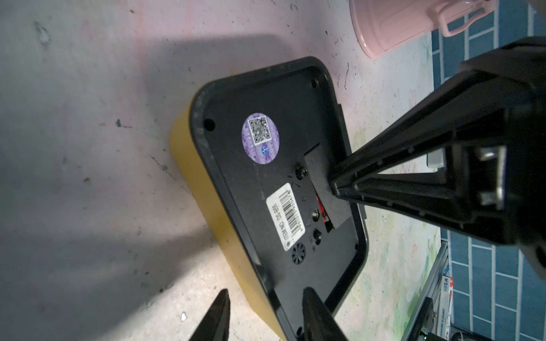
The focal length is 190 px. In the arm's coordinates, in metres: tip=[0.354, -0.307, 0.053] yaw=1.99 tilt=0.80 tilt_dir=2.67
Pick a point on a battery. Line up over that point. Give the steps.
Battery: pixel (320, 207)
Where the gripper would land: (267, 288)
Error right in the picture ≈ 0.047 m
Error up in the picture ≈ 0.034 m
Picture right, in the arm's axes = (cos(yaw), sin(yaw)) = (cos(1.99), sin(1.99)) = (-0.407, 0.913)
Picture up, in the arm's axes = (-sin(yaw), cos(yaw)) = (-0.913, -0.407)
Move = error right × picture right + error up × picture up = 0.047 × (-0.407, 0.913) + 0.034 × (-0.913, -0.407) = (-0.050, 0.029) m
Target = tip + move = (0.354, -0.307) + (-0.050, 0.029) = (0.304, -0.278) m
Length of the move = √((-0.050)² + 0.029²) = 0.058 m
Lined up before the move (within 0.02 m)? 0.058 ≥ 0.02, so no
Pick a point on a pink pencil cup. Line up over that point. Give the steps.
Pink pencil cup: pixel (392, 23)
Where the gripper would land: (267, 288)
Error right in the picture ≈ 0.160 m
Error up in the picture ≈ 0.198 m
Picture right, in the arm's axes = (cos(yaw), sin(yaw)) = (cos(1.99), sin(1.99)) = (-0.407, 0.913)
Picture up, in the arm's axes = (-sin(yaw), cos(yaw)) = (-0.913, -0.407)
Move = error right × picture right + error up × picture up = 0.160 × (-0.407, 0.913) + 0.198 × (-0.913, -0.407) = (-0.246, 0.065) m
Target = tip + move = (0.354, -0.307) + (-0.246, 0.065) = (0.108, -0.242) m
Length of the move = √((-0.246)² + 0.065²) = 0.254 m
Lined up before the move (within 0.02 m)? 0.254 ≥ 0.02, so no
